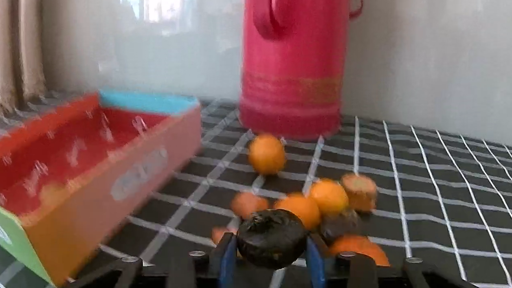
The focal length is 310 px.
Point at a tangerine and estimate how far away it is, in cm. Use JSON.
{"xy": [266, 151], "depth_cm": 28.7}
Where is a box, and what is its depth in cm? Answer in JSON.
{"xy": [85, 155], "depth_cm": 31.5}
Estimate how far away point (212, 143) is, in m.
0.36
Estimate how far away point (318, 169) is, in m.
0.32
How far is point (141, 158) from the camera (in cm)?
23.5
